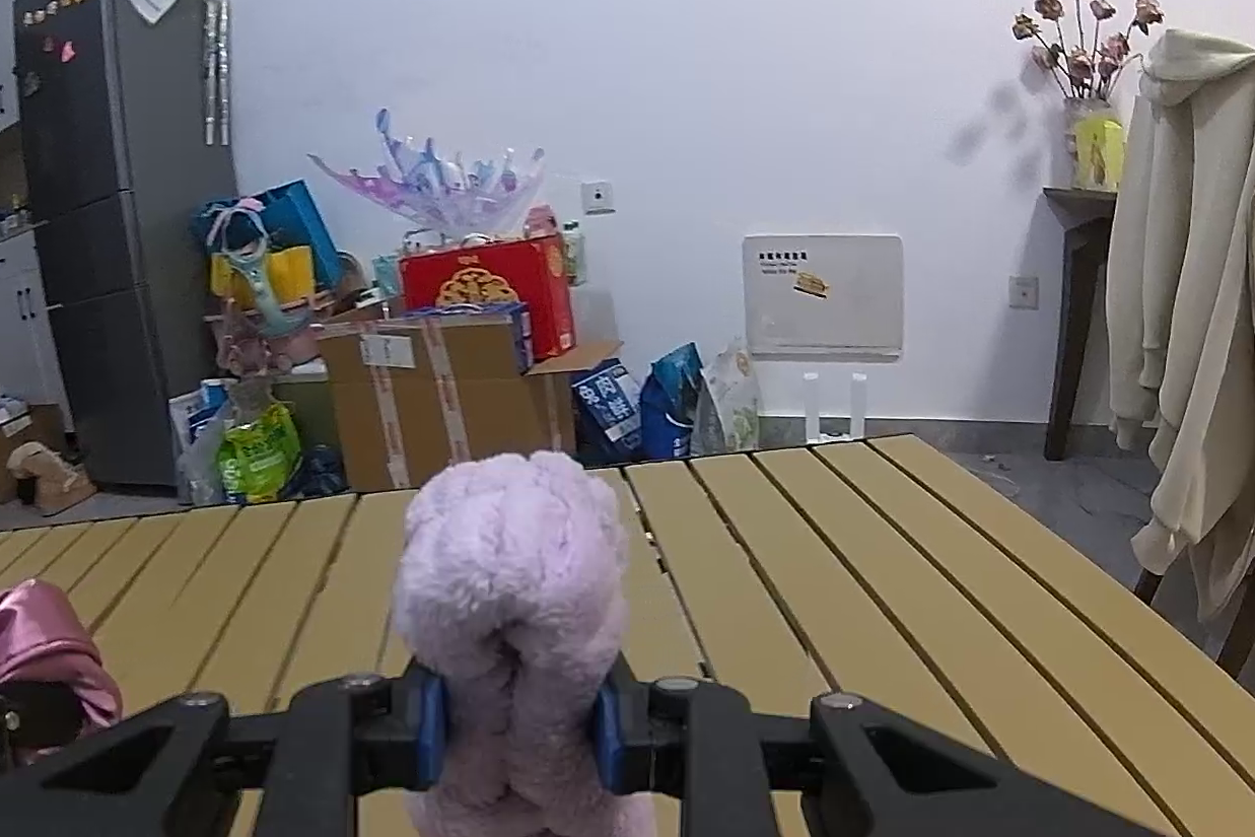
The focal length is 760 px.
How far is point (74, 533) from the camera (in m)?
0.68
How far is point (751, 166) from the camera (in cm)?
181.9
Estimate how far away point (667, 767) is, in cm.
9.5
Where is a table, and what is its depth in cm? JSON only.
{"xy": [923, 603], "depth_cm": 40.4}
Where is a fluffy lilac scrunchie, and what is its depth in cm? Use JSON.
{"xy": [512, 582], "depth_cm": 10.4}
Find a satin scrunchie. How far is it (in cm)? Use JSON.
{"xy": [10, 633], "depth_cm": 18.3}
